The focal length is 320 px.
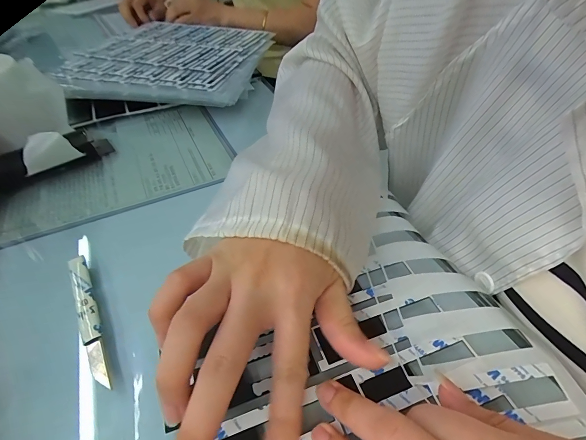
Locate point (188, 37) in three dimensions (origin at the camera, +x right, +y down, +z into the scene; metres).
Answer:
(-0.167, -0.291, 0.514)

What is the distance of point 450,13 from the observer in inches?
8.60

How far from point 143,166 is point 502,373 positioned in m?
0.349

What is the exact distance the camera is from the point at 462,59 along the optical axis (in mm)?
234

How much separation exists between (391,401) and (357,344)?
0.042 metres

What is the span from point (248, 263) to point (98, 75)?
0.402 meters

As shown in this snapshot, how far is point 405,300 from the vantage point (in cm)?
21.6

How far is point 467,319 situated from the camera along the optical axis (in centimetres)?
20.5

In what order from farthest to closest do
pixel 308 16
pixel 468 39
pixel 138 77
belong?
1. pixel 308 16
2. pixel 138 77
3. pixel 468 39

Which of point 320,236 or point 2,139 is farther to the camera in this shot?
point 2,139

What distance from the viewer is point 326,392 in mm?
173

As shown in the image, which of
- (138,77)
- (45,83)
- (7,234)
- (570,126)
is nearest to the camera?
(570,126)

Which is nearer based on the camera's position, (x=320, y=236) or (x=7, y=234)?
(x=320, y=236)

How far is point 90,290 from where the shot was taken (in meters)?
0.224

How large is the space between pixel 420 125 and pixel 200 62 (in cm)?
31.0

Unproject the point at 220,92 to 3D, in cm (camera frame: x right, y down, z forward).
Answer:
(-8.6, -15.1, 38.1)

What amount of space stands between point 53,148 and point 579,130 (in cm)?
40.0

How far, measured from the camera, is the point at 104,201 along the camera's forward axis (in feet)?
0.991

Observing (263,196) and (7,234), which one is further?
(7,234)

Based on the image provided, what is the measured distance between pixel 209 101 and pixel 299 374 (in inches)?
12.71

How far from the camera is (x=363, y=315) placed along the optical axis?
211mm

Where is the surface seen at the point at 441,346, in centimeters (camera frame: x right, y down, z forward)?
(9.1, 7.7, 19.6)

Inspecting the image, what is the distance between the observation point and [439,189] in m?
0.268
